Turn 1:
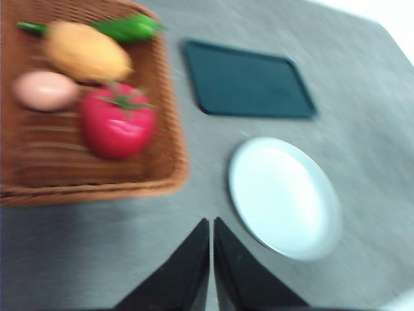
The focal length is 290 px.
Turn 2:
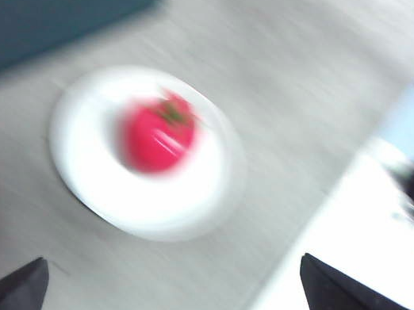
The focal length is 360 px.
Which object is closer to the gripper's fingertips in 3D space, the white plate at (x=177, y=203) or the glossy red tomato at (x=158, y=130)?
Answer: glossy red tomato
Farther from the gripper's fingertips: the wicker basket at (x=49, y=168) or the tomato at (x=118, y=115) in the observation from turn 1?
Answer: wicker basket
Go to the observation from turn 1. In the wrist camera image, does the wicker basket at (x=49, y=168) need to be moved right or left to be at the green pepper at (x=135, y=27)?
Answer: right
